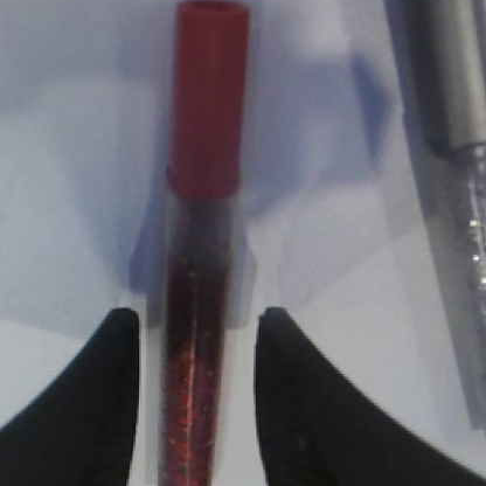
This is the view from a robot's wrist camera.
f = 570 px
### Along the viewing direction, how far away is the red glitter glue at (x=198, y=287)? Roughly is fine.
0.11 m.

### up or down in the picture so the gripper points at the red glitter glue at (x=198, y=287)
Up.

